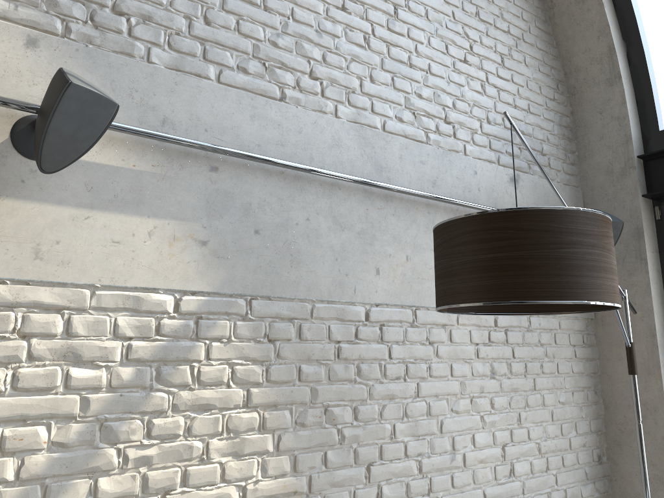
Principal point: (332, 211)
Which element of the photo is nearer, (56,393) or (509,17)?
(56,393)

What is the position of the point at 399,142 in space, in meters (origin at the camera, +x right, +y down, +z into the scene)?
(0.32, -0.32, 2.67)

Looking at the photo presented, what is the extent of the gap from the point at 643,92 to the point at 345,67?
198 centimetres

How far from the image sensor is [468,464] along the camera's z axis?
254cm

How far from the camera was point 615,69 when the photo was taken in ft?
11.3

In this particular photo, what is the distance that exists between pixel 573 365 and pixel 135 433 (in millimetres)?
2389

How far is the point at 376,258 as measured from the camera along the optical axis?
2.45 m

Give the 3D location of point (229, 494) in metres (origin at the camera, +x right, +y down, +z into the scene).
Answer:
(-0.34, 0.93, 1.88)

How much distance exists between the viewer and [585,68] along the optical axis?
3573 mm

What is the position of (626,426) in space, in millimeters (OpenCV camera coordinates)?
(1604, 1171, 3130)

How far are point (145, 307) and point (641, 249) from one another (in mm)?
2694

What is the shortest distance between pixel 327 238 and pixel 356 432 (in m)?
0.77

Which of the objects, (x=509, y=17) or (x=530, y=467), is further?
(x=509, y=17)

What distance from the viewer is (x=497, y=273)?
1.62 m

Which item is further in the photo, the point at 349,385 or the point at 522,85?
the point at 522,85

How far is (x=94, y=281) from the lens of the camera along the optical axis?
5.78 feet

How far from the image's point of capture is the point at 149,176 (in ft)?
6.33

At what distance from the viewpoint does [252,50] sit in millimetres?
2284

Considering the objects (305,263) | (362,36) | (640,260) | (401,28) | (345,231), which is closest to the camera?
(305,263)

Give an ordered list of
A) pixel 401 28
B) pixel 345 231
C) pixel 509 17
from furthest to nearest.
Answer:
pixel 509 17 > pixel 401 28 > pixel 345 231

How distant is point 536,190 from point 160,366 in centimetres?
230

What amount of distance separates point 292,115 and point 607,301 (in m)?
1.34

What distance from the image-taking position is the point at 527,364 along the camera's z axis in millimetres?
2917
